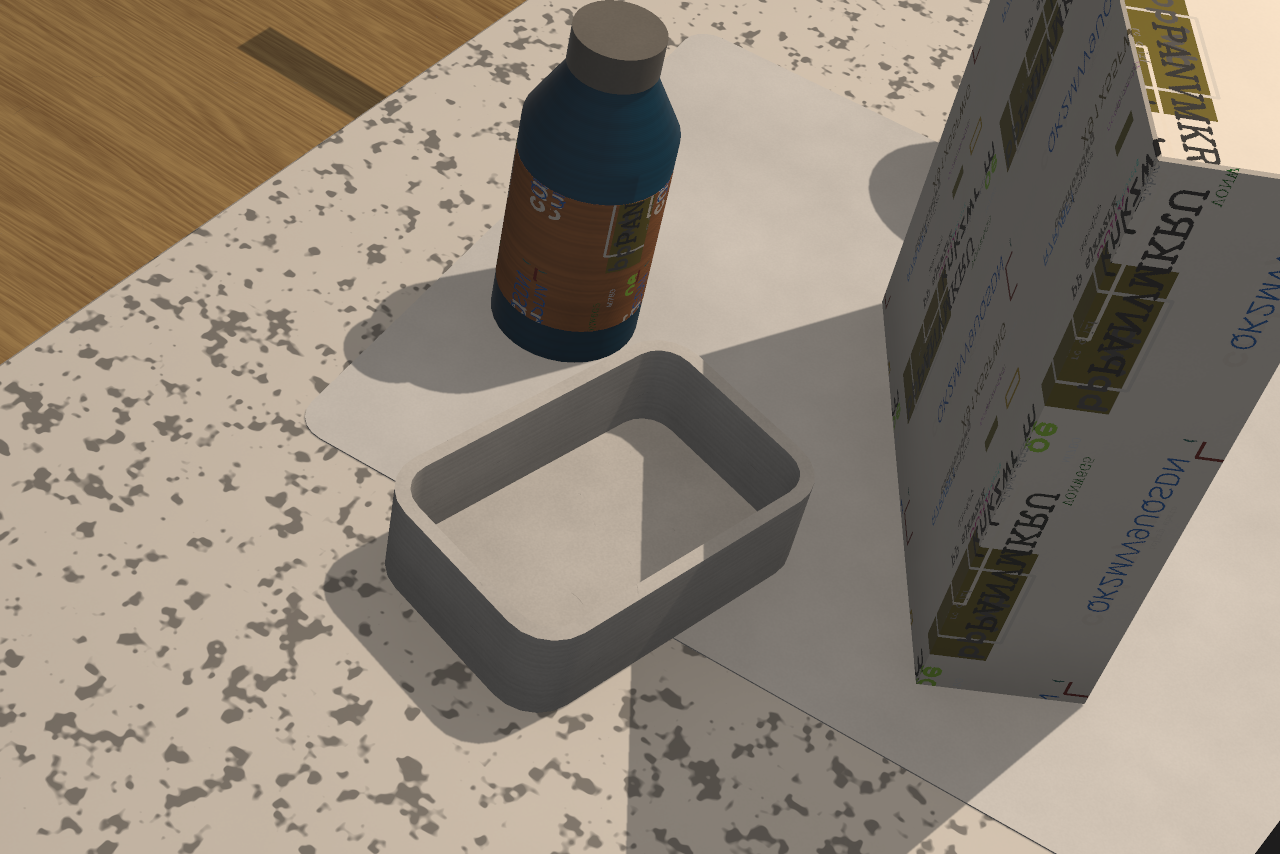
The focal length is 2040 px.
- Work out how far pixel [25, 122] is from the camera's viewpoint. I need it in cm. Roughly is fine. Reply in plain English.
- That's 163 cm.
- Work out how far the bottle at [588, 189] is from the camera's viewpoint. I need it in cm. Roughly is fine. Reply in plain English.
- That's 64 cm.
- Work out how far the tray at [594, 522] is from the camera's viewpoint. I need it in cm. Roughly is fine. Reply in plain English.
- That's 64 cm.
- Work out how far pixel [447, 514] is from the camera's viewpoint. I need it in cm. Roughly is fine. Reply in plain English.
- That's 63 cm.
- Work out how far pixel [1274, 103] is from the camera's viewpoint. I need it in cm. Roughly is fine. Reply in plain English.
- That's 49 cm.
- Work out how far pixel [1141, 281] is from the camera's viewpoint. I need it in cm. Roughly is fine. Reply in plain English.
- That's 50 cm.
